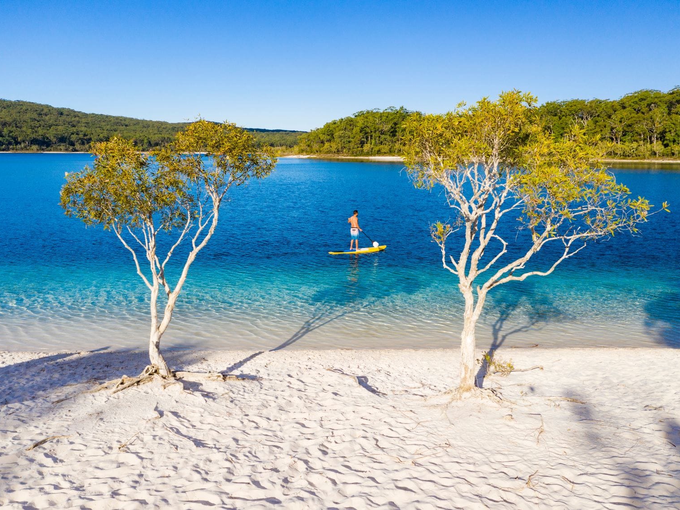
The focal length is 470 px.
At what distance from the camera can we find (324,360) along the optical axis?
13.7m

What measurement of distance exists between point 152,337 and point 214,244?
2220 centimetres

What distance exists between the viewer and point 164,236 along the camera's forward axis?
1452 inches

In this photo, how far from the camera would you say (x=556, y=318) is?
1862cm

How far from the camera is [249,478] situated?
7.19 meters

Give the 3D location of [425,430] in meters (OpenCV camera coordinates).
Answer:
(1.64, 3.34, 9.06)

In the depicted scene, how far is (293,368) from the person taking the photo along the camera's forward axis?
12807 mm

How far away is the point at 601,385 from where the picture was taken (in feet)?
39.0

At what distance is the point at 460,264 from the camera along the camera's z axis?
36.7ft

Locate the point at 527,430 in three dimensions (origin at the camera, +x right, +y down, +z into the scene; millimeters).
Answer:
(3560, 3335, 9077)

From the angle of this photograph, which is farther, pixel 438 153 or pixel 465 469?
pixel 438 153

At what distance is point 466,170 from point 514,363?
5.97 metres

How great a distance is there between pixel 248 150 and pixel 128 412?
662cm

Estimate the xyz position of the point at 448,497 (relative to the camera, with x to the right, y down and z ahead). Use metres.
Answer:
(1.56, 3.50, 6.86)

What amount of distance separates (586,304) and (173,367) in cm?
1676

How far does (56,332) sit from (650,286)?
84.0 ft

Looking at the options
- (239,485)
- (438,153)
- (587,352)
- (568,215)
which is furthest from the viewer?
(587,352)

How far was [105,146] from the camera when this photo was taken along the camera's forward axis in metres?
10.7

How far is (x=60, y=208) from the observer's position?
48.3 meters

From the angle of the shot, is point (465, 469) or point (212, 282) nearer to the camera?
point (465, 469)

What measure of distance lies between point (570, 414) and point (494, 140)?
20.8 ft

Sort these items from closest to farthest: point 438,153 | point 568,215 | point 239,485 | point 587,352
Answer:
point 239,485, point 568,215, point 438,153, point 587,352

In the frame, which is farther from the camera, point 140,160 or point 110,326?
point 110,326
